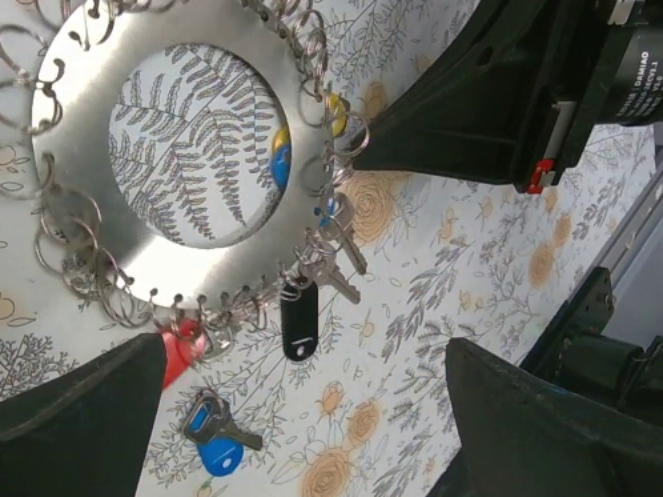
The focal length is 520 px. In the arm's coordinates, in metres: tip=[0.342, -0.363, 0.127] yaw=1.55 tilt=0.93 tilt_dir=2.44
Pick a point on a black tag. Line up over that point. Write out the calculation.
Black tag: pixel (298, 309)
Going straight down, the gripper lands at: (150, 287)
Gap right in the image ≈ 0.081 m
Gap up in the image ≈ -0.022 m
Image right, in the arm's axes = (cos(yaw), sin(yaw)) = (cos(1.55), sin(1.55)) = (0.021, 1.000)
Image up, in the arm's axes = (-sin(yaw), cos(yaw)) = (-1.000, 0.021)
Move = gap right · image right + gap up · image up = 0.081 · (0.021, 1.000) + (-0.022) · (-1.000, 0.021) = (0.024, 0.081) m
Goal = tip + move = (0.342, -0.363) + (0.024, 0.081) = (0.366, -0.282) m
Distance to move = √(0.024² + 0.081²) = 0.084 m
Lined up before moving (within 0.02 m)? 0.084 ≥ 0.02, so no
